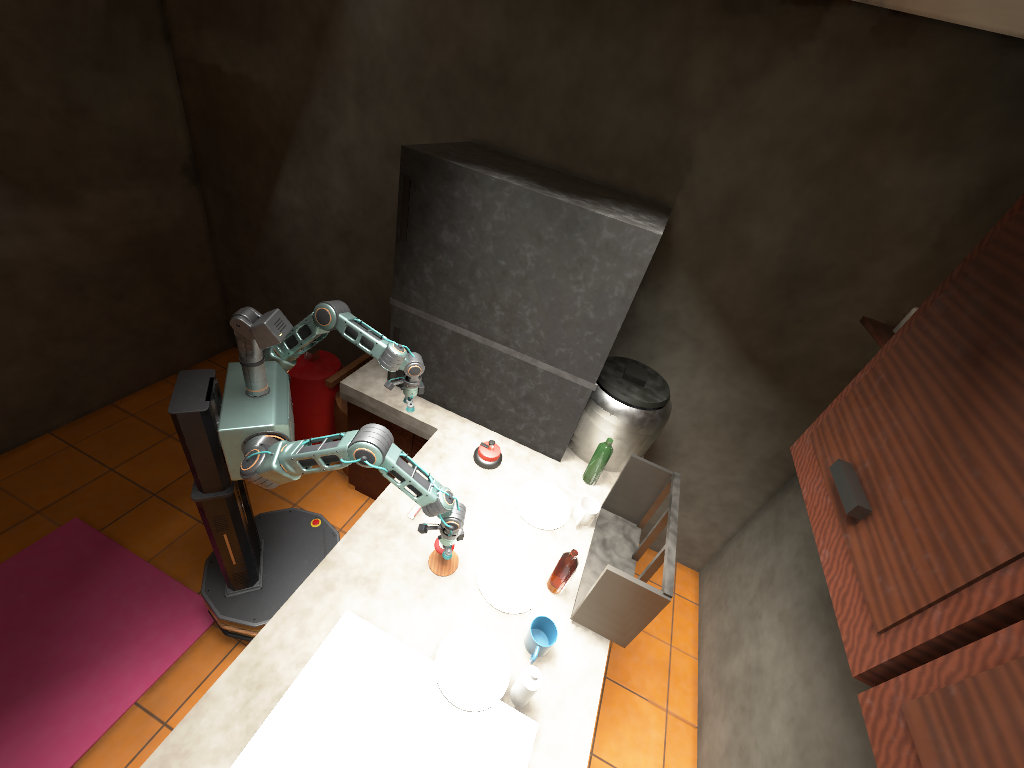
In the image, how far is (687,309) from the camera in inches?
73.40

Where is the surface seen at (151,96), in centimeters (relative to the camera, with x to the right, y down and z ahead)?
(-193.3, -154.1, 219.0)

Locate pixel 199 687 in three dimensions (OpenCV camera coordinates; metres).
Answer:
(-1.277, 1.240, 1.669)

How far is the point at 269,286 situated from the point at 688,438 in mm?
2856

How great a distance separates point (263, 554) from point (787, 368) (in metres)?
2.526

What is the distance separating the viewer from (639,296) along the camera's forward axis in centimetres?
191.5

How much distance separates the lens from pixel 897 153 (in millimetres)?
1367

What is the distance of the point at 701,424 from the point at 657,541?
3.172 feet

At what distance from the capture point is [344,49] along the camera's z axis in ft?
6.093

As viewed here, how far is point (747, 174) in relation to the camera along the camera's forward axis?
1.542 metres

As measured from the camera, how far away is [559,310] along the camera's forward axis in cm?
152.5

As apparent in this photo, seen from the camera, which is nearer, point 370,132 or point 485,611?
point 485,611

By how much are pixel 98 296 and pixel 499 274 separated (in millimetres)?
2448

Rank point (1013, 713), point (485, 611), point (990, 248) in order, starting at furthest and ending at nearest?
point (485, 611) > point (990, 248) > point (1013, 713)

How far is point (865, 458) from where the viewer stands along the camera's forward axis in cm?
97.9

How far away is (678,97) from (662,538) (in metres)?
2.356

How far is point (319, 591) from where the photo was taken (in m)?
1.243

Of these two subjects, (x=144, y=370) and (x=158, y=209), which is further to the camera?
(x=144, y=370)

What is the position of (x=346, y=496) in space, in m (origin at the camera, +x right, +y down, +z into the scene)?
(-1.011, 0.688, 2.496)

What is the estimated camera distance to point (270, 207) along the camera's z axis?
97.13 inches

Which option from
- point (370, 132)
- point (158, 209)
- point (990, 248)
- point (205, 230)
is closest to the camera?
point (990, 248)

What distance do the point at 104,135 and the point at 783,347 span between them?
3.461 m

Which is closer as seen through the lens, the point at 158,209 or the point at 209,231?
the point at 158,209
